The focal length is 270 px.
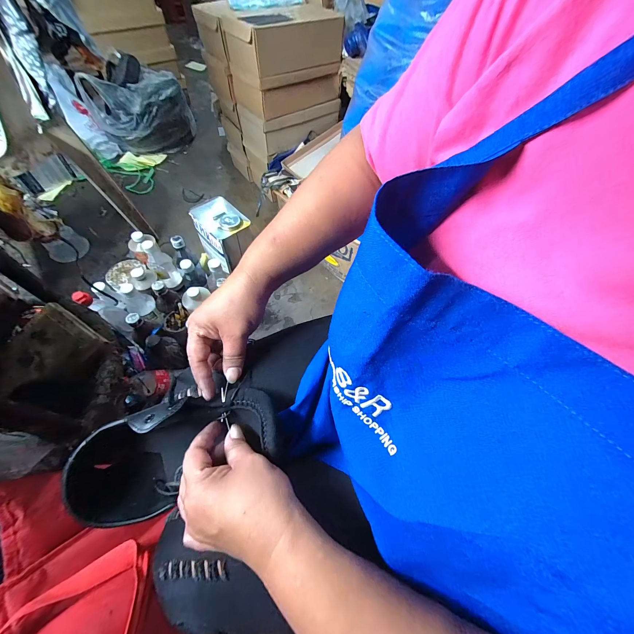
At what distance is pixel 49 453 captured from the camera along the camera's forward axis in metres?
0.35

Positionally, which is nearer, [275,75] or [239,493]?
[239,493]

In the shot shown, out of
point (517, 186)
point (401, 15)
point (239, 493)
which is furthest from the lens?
point (401, 15)

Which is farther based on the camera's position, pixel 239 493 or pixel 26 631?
pixel 26 631

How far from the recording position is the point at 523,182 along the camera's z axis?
135 millimetres

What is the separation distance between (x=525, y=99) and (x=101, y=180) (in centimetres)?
98.6

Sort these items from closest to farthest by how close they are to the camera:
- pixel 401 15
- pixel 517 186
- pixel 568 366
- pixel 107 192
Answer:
pixel 568 366 < pixel 517 186 < pixel 401 15 < pixel 107 192

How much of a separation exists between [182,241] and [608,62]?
81.5 cm

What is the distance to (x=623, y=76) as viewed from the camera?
103 mm

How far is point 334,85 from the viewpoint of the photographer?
0.92m

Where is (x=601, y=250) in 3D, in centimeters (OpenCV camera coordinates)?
(11.7, -2.7, 11.2)

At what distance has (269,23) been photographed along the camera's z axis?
2.374 feet

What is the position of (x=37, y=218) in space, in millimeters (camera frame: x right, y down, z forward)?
(-365, -128, 355)

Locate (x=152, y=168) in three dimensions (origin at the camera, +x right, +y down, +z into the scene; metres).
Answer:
(-0.715, -0.647, 1.179)

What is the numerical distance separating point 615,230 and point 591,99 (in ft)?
0.18

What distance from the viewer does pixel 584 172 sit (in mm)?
120

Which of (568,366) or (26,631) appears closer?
(568,366)

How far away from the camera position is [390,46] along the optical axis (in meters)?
0.57

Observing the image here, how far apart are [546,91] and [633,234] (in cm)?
7.8

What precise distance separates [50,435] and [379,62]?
0.90 metres

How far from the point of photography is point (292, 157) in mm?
961

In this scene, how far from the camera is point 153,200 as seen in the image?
106.3 cm

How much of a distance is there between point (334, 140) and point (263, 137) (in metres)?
0.27
